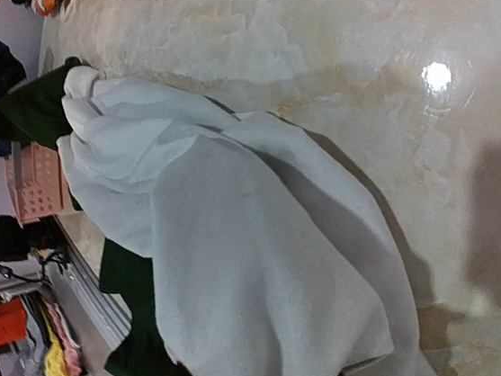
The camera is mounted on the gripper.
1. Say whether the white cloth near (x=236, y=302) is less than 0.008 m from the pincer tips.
no
